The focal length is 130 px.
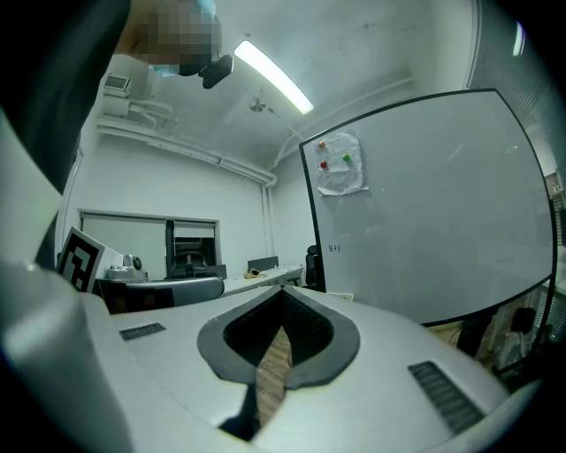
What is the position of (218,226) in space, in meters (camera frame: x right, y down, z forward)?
(-1.193, 0.055, 2.348)

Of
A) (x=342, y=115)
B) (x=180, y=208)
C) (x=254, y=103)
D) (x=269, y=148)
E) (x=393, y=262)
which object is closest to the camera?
(x=393, y=262)

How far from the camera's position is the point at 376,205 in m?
0.434

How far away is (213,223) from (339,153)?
8.082 ft

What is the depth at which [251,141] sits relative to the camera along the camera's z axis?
281.2 centimetres

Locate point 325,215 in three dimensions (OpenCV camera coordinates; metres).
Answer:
(0.181, -0.037, 0.555)

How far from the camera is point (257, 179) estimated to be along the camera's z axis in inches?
127.84

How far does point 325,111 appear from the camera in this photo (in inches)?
85.33

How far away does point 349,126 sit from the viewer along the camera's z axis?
1.614 feet

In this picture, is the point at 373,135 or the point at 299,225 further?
the point at 299,225

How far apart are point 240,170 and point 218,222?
4.049 feet

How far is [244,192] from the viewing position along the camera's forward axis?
2.981 m

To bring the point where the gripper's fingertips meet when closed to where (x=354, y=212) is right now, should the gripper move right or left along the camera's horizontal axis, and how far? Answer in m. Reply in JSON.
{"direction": "right", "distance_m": 0.286}

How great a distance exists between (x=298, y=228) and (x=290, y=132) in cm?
226.8

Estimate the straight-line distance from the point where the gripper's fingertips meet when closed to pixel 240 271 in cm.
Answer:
256.7

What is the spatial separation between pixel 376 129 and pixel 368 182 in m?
0.248

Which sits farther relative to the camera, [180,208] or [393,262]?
[180,208]

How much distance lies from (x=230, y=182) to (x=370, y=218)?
9.378ft

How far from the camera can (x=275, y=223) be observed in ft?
10.841

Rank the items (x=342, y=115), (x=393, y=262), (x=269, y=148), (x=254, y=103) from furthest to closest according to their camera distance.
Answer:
(x=269, y=148)
(x=342, y=115)
(x=254, y=103)
(x=393, y=262)

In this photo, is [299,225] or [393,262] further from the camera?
[299,225]

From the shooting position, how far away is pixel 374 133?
1.409 ft

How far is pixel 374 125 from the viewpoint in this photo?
0.426m

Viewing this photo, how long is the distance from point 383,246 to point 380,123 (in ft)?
1.679

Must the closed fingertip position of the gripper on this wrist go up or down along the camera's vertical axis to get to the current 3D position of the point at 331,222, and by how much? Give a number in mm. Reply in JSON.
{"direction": "up", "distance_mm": 59}

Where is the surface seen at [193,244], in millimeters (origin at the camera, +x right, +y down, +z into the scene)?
(-1564, 361, 2062)

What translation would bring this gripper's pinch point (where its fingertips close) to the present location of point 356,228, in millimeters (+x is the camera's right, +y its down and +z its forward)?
(292, -35, 367)
